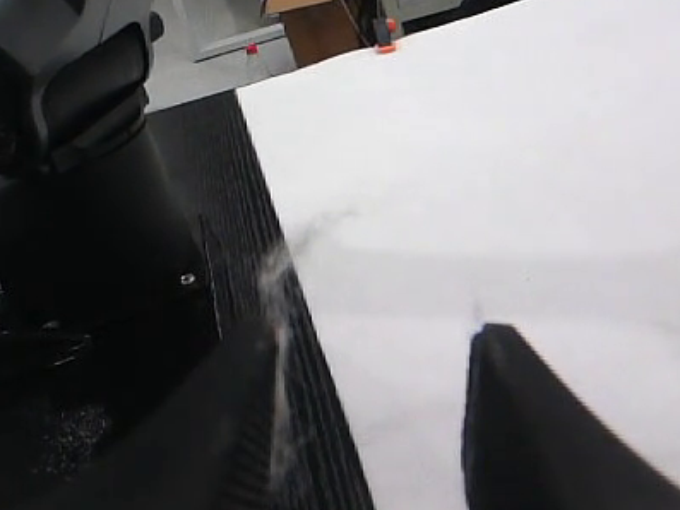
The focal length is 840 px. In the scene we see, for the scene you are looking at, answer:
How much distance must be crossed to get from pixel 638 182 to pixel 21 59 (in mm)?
310

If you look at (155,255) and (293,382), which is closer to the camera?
(293,382)

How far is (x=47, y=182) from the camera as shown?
40.0 centimetres

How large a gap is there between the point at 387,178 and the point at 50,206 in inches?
7.86

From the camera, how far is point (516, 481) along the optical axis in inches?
3.55

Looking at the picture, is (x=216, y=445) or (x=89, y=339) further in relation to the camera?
(x=89, y=339)

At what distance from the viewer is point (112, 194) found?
0.416 meters

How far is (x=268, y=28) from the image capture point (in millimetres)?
2548

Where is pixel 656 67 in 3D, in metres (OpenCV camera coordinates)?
(0.212, -0.125, 0.541)

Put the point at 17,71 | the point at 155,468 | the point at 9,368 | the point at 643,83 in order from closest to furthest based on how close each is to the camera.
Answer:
the point at 155,468 → the point at 17,71 → the point at 9,368 → the point at 643,83

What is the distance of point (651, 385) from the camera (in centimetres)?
32.7

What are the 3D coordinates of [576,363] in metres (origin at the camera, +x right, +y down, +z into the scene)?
(0.097, 0.044, 0.346)

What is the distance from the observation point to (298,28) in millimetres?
2131

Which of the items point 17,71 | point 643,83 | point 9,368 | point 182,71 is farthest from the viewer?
point 182,71

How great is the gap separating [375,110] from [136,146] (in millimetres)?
222

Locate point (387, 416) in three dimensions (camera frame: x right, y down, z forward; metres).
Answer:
(0.020, 0.066, 0.351)

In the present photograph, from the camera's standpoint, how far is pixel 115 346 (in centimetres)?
42.7

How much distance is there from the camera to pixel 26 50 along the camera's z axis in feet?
1.144

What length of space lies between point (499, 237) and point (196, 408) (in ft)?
1.158

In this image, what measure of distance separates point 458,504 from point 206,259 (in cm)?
22.9

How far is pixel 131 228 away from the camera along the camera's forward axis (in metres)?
0.428

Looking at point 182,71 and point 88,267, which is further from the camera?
point 182,71

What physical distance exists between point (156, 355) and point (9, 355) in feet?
0.234
